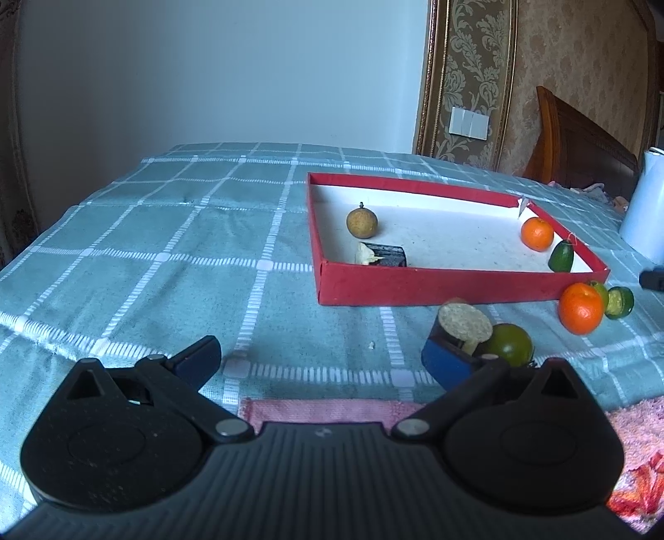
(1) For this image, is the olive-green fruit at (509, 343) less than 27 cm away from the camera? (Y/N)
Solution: Y
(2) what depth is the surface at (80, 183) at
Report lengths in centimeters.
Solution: It's about 69.3 cm away.
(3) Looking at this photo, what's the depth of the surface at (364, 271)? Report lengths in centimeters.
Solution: I'd estimate 18.8 cm.
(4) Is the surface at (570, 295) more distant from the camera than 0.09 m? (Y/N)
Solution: Y
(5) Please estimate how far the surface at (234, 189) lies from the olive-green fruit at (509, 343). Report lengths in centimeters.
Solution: It comes to 35.0 cm.
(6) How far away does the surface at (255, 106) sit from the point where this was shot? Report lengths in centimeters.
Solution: I'd estimate 76.4 cm.
